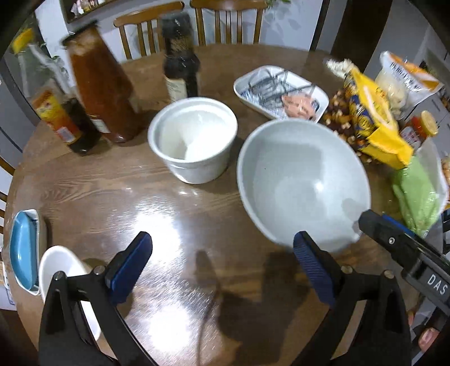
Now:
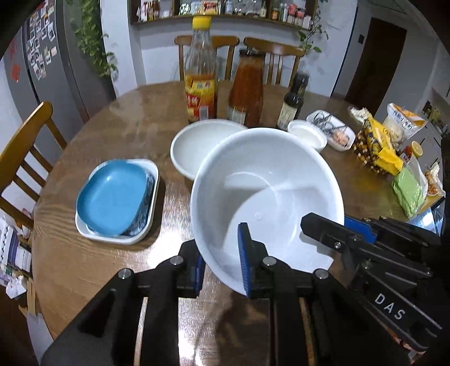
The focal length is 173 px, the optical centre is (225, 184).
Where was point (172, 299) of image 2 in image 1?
on the gripper
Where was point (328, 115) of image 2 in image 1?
[280, 71]
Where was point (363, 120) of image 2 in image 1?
[344, 75]
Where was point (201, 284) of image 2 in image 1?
on the gripper
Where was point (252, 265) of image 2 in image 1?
on the gripper
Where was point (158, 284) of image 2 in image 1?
on the gripper
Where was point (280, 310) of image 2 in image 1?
on the gripper
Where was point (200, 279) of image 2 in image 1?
on the gripper
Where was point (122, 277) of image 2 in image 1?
on the gripper
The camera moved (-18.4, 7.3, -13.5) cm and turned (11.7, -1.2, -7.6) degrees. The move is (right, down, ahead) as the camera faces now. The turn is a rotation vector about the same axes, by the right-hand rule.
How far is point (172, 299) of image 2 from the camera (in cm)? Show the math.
Match in image 1: it moves with the camera, so can't triangulate
Depth ~ 5.4 cm
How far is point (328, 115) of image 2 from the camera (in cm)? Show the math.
Match in image 1: (280, 71)
Lens distortion: too large to triangulate
Depth ~ 44.8 cm
